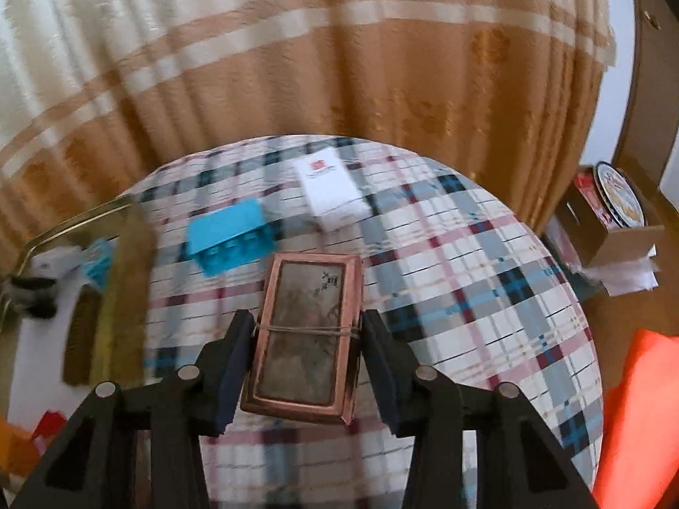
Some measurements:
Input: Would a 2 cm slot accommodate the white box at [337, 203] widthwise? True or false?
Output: False.
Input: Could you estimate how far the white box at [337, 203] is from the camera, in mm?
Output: 217 mm.
